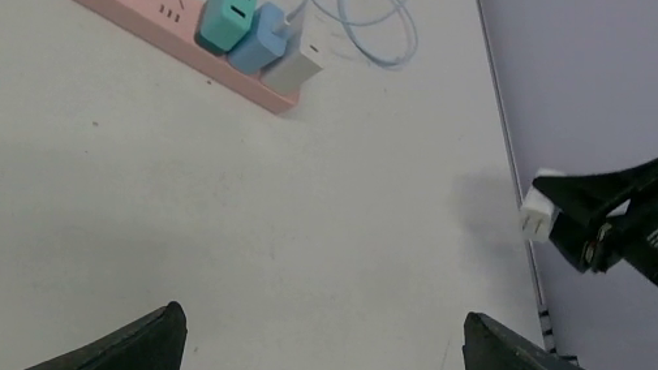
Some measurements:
For lining up with the light-blue plug near (x=262, y=44), which lateral direction is correct for the gripper?
1: right
2: left

2

Can you say whether moving the gripper left would take it away from the teal plug near (x=224, y=22)?
1: No
2: Yes

1

Name the horizontal direction in the image that the white adapter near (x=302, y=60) should be moved to align with the gripper.
1: right
2: left

1

Would 20 inches of travel straight ahead put the fingertips short of the light-blue plug near (x=262, y=44)?
1: No
2: Yes

1

